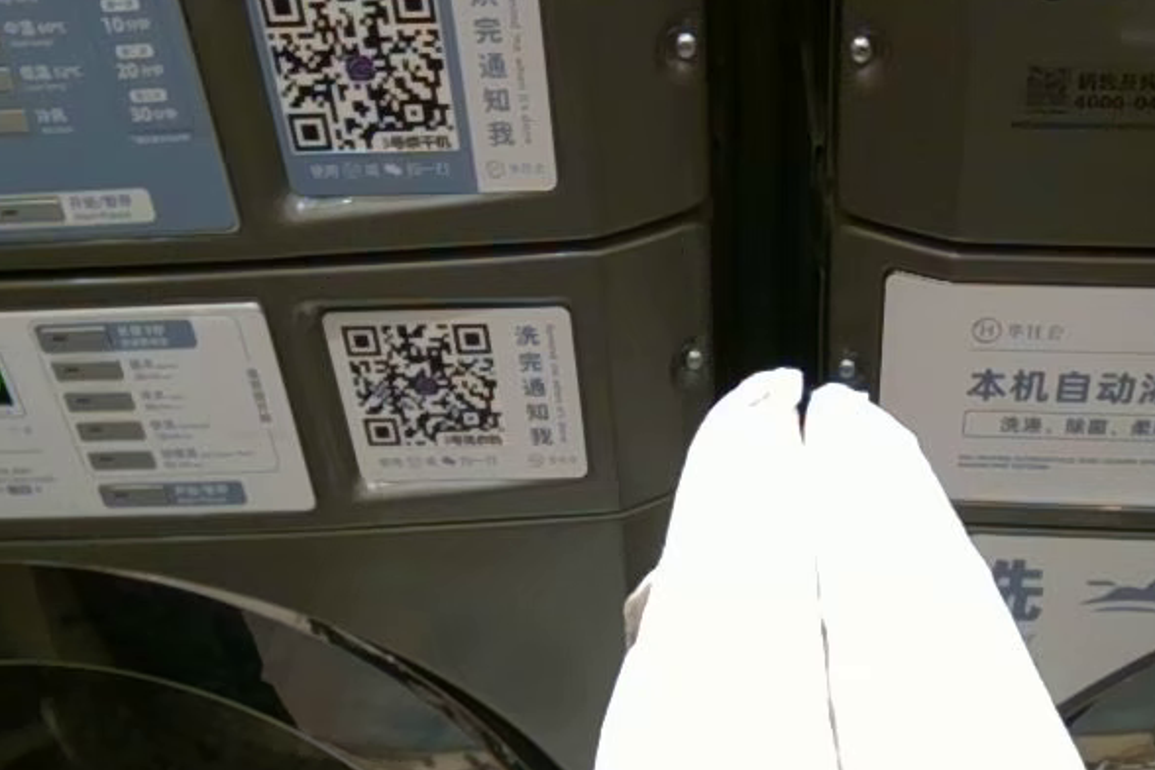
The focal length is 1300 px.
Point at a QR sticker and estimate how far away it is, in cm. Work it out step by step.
Position in the image: (354, 34)
Edge pixels: (271, 72), (449, 60)
Size in pixels = sqrt((449 - 271)**2 + (72 - 60)**2) = 178 px
Physical size ~ 6.4 cm
Distance from the camera = focal length * physical size / size in pixels = 1300 * 6.4 / 178 = 46.7 cm
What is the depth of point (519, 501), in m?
0.593
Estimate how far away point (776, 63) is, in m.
0.512
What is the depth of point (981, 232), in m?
0.488
